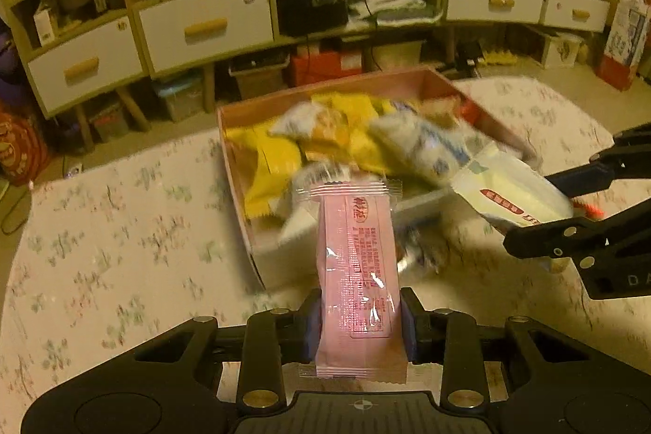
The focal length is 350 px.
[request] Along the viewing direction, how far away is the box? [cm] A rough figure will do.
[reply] 28cm
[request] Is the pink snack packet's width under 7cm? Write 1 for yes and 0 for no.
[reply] 1
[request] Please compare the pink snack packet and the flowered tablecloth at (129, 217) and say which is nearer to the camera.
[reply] the pink snack packet
